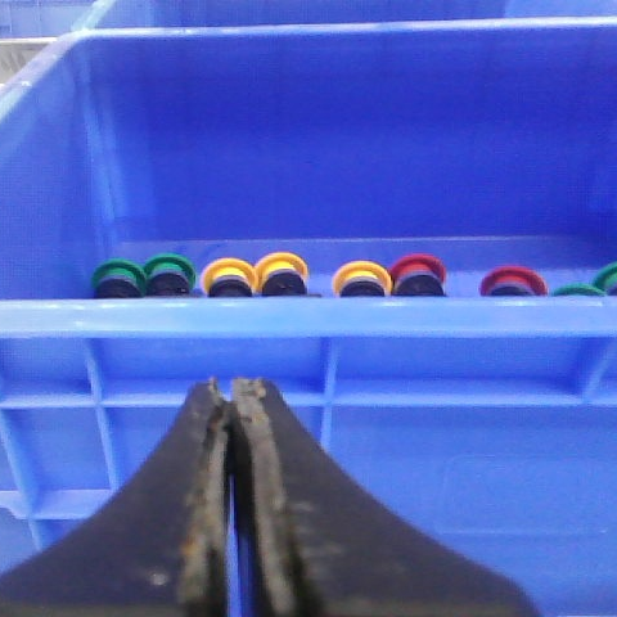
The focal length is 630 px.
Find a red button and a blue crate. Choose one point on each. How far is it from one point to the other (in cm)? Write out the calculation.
Red button: at (418, 271), depth ≈ 40.9 cm
Blue crate: at (203, 315), depth ≈ 16.6 cm
Gap across the image ≈ 13.0 cm
Depth gap = 40.9 - 16.6 = 24.3 cm
Total distance = sqrt(gap across the image^2 + depth gap^2) = sqrt(13.0^2 + 24.3^2) = 27.6 cm
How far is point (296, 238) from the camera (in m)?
0.49
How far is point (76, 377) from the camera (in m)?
0.18
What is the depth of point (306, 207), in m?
0.48
